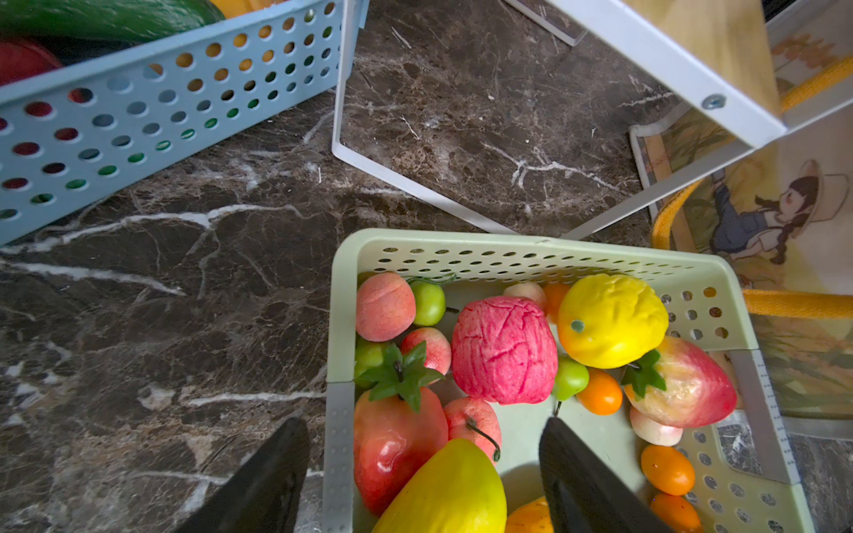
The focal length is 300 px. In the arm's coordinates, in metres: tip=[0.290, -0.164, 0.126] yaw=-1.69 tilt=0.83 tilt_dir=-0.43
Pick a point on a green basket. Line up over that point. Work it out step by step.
Green basket: at (508, 259)
Spot straight below the gripper: (377, 412)
Gap right in the image ~ 0.077 m
Gap up in the image ~ 0.082 m
Image right, in the arm's axes = (cos(yaw), sin(yaw)) = (cos(-1.69), sin(-1.69)) = (-0.119, -0.993)
Image up, in the arm's axes = (-sin(yaw), cos(yaw)) = (0.993, -0.119)
Move = gap right * image right + gap up * image up = 0.077 * (-0.119, -0.993) + 0.082 * (0.993, -0.119) = (0.072, -0.086) m
Target = tip + move = (0.290, -0.164) + (0.072, -0.086) = (0.362, -0.250) m
Length of the move = sqrt(0.072**2 + (-0.086)**2) = 0.112 m
Lined up before the move (within 0.02 m)? 0.112 >= 0.02, so no
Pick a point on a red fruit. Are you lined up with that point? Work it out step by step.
Red fruit: at (392, 443)
Spot straight below the gripper: (377, 412)
Gap right in the image ~ 0.008 m
Gap up in the image ~ -0.014 m
Image right, in the arm's axes = (cos(yaw), sin(yaw)) = (cos(-1.69), sin(-1.69)) = (-0.119, -0.993)
Image up, in the arm's axes = (-sin(yaw), cos(yaw)) = (0.993, -0.119)
Move = gap right * image right + gap up * image up = 0.008 * (-0.119, -0.993) + (-0.014) * (0.993, -0.119) = (-0.015, -0.006) m
Target = tip + move = (0.290, -0.164) + (-0.015, -0.006) = (0.275, -0.170) m
Length of the move = sqrt((-0.015)**2 + (-0.006)**2) = 0.016 m
Lined up (within 0.02 m)? 0.016 < 0.02, so yes
